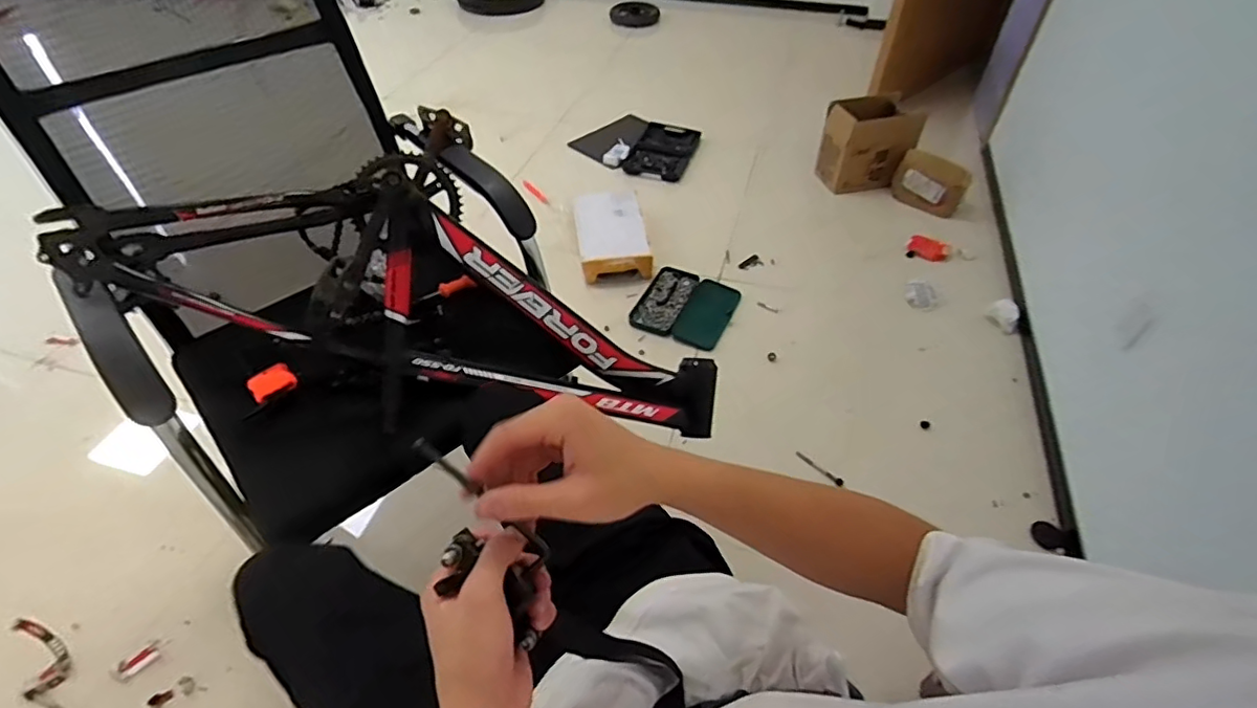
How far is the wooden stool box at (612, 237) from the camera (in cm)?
183.4
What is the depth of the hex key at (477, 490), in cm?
37.9
